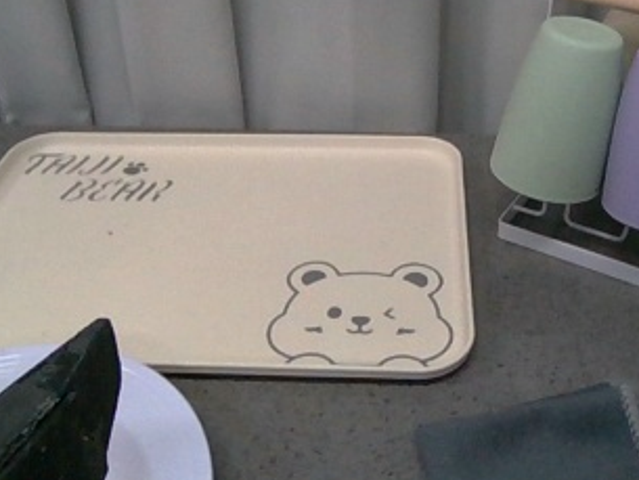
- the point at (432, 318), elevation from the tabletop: 0.0 centimeters
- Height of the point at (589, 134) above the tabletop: 10.4 centimeters
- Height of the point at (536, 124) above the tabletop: 10.6 centimeters
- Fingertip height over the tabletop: 29.8 centimeters
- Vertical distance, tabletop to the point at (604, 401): 2.3 centimeters
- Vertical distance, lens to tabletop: 36.9 centimeters
